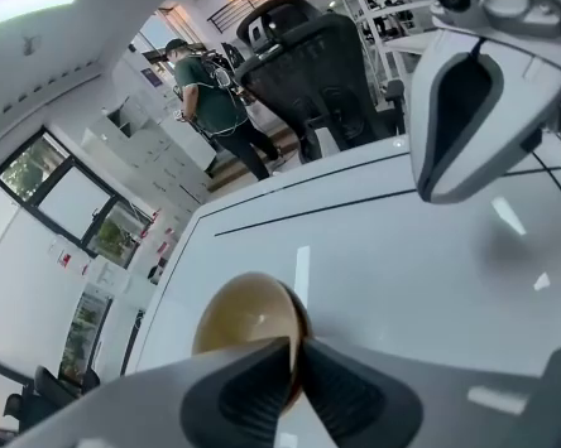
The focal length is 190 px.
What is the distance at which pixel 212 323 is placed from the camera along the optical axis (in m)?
0.150

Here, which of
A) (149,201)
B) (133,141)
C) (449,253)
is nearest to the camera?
(449,253)

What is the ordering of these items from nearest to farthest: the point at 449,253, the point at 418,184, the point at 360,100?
the point at 418,184
the point at 449,253
the point at 360,100

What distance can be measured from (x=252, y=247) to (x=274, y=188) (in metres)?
0.126

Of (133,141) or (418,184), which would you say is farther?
(133,141)

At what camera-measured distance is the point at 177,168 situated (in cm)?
254.2

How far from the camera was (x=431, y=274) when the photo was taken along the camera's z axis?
13.1cm

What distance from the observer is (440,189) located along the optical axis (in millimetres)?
89

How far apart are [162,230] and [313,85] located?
2.510m

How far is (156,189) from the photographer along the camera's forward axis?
2221 mm

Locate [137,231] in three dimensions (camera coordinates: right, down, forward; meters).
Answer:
(-2.172, 0.077, 2.535)

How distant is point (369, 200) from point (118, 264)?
3.120 meters

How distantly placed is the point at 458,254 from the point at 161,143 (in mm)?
3117

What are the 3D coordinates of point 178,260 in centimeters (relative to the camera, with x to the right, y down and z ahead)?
(-22.8, 7.8, 39.5)

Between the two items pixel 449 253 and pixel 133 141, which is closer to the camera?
pixel 449 253

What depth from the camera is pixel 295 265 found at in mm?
217

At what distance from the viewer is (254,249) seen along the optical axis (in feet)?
0.899

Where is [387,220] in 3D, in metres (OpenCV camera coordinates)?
(0.114, -0.006, 0.187)

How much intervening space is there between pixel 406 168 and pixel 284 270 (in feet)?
0.667

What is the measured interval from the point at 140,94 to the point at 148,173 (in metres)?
1.774

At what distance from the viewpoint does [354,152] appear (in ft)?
0.955

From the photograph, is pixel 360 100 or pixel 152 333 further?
pixel 360 100

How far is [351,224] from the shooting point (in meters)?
0.210
